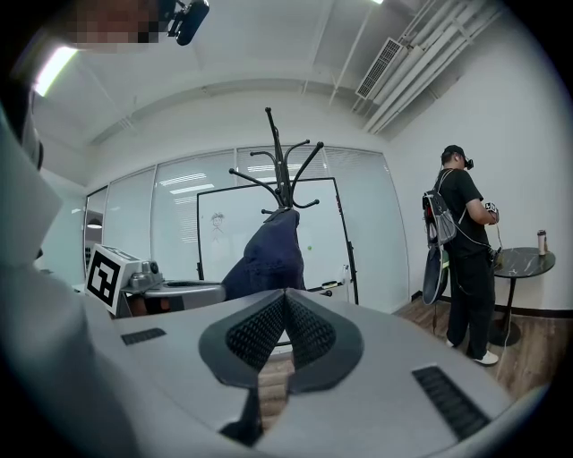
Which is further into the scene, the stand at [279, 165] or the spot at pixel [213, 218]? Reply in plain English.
The spot at pixel [213, 218] is farther.
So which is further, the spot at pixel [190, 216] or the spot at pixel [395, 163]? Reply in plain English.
The spot at pixel [395, 163].
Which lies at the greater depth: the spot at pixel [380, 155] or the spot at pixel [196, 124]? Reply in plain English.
The spot at pixel [380, 155], by depth.
